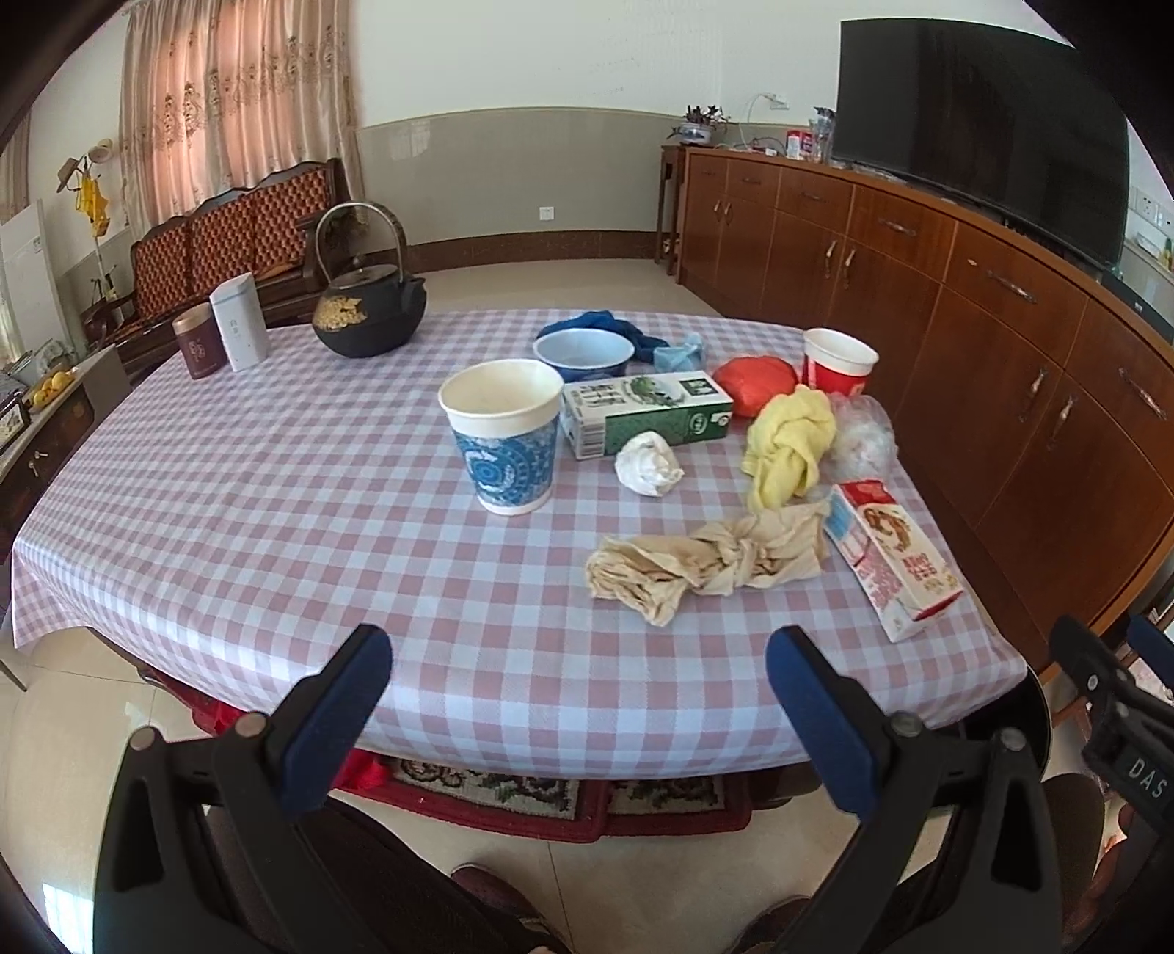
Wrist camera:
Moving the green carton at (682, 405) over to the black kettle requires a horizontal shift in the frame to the left.
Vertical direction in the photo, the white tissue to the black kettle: up.
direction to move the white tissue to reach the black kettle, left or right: left
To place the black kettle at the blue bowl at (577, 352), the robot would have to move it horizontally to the right in the image.
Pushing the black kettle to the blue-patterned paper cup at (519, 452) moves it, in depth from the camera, closer
